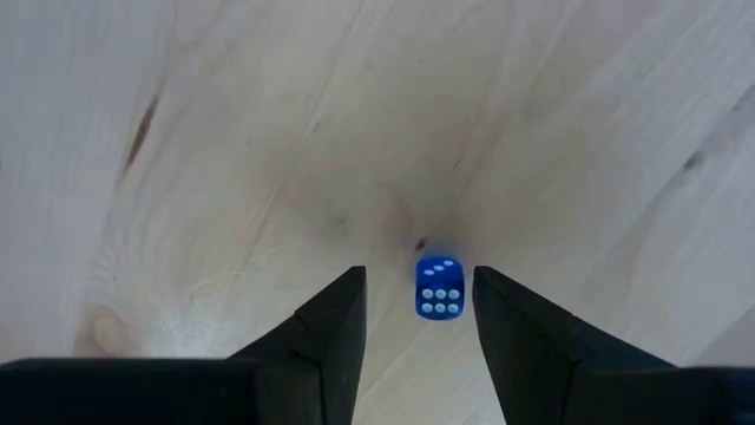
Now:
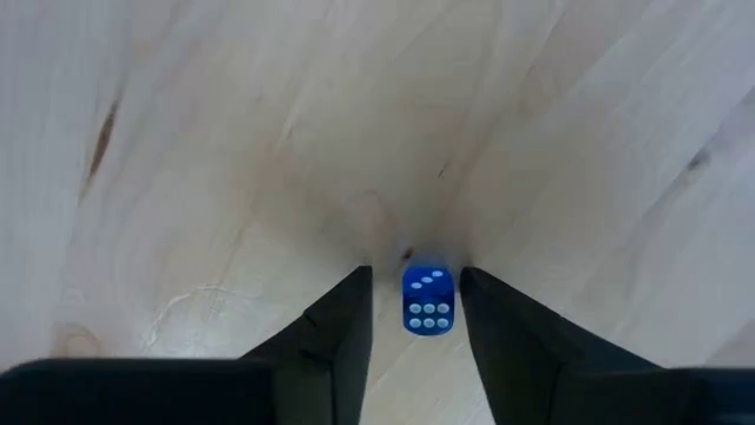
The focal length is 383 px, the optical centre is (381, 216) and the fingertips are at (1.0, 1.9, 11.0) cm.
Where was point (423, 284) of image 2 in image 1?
[435, 271]
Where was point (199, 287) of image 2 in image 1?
[223, 273]
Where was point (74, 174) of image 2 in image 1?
[112, 164]
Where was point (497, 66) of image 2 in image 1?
[508, 71]
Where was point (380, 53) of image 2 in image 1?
[402, 56]
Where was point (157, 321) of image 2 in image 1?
[180, 305]
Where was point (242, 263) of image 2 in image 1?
[263, 251]
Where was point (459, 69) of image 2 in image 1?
[473, 72]
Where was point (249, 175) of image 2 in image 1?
[274, 168]
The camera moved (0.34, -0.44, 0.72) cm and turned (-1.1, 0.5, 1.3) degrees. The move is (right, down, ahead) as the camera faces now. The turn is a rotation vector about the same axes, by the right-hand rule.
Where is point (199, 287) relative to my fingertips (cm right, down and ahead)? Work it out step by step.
Same point in image 1: (223, 273)
Lens distortion: small
Corrected for the turn = (223, 273) rotated by (1.1, -0.5, -1.3) degrees = (221, 269)
Parallax in x = 221 - 199 = 22 px
Pixels from centre = 221 - 381 = -160 px
Depth = (focal length * move right - pixels from centre * move ahead) / parallax = (383 * 0.34 - (-160) * 0.72) / 22 = (130.22 - (-115.2)) / 22 = 245.42 / 22 = 11.2 cm
Right of the camera = (x - centre x) * depth / focal length = (199 - 381) * 11.2 / 383 = -5.3 cm
Down from the camera = (y - centre y) * depth / focal length = (287 - 216) * 11.2 / 383 = 2.1 cm
Offset = (right, down, depth) - fingertips = (-5.3, 2.1, 11.2) - (1.0, 1.9, 11.0) = (-6.3, 0.2, 0.2) cm
Is that point where the fingertips would close? no
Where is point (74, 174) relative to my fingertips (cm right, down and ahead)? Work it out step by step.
Same point in image 1: (112, 164)
Lens distortion: small
Corrected for the turn = (112, 164) rotated by (1.1, -0.5, -1.3) degrees = (105, 162)
Parallax in x = 105 - 74 = 31 px
Pixels from centre = 105 - 381 = -276 px
Depth = (focal length * move right - pixels from centre * move ahead) / parallax = (383 * 0.34 - (-276) * 0.72) / 31 = (130.22 - (-198.72)) / 31 = 328.94 / 31 = 10.6 cm
Right of the camera = (x - centre x) * depth / focal length = (74 - 381) * 10.6 / 383 = -8.5 cm
Down from the camera = (y - centre y) * depth / focal length = (174 - 216) * 10.6 / 383 = -1.2 cm
Offset = (right, down, depth) - fingertips = (-8.5, -1.2, 10.6) - (1.0, 1.9, 11.0) = (-9.5, -3.1, -0.4) cm
Is that point where the fingertips would close? no
